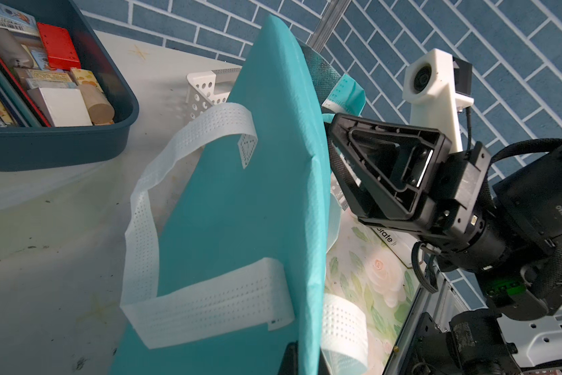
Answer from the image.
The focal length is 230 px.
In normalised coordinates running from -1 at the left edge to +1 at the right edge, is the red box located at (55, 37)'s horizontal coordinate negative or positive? negative
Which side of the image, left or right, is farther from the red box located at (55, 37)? right
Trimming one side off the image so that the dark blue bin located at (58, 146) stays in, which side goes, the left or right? right
